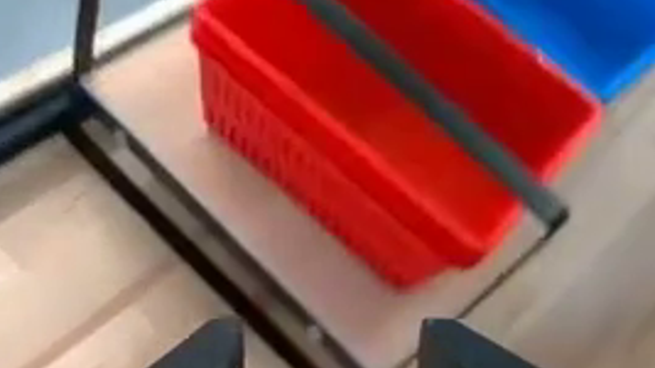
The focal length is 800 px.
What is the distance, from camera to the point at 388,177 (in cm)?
30.7

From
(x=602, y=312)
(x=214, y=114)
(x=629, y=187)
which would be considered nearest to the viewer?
(x=214, y=114)

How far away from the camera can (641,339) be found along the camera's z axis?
1.498 ft

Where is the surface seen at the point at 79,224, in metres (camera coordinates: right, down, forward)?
(-0.124, 0.020, 0.390)

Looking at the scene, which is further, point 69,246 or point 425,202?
point 69,246

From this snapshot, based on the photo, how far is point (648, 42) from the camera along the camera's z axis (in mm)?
460

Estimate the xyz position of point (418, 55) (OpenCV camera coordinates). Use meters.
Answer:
(0.044, -0.064, 0.404)

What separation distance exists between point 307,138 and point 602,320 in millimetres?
229

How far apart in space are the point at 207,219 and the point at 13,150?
113 millimetres

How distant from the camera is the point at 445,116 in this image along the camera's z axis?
24.4 centimetres

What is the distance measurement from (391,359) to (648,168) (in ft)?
0.915

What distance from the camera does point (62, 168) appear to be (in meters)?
0.405

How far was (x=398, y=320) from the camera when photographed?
36.0 centimetres

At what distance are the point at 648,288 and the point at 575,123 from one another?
0.540ft

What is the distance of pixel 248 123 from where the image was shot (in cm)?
35.7

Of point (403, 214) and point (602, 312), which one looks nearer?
point (403, 214)

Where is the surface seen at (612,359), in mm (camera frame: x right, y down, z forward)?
(155, 97, 443)

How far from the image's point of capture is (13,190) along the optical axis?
0.390 m

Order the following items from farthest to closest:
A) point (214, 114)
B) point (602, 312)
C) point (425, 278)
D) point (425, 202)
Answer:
point (602, 312), point (214, 114), point (425, 278), point (425, 202)

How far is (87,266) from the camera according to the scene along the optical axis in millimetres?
379

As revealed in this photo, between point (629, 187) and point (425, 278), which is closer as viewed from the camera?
point (425, 278)

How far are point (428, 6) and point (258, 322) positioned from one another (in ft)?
0.571

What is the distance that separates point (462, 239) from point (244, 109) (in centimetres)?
11.5
